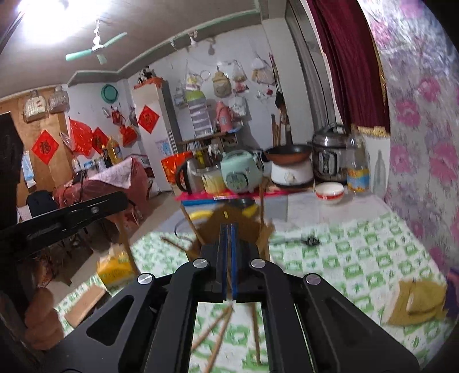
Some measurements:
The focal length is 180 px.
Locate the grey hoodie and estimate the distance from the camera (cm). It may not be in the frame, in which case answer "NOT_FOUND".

NOT_FOUND

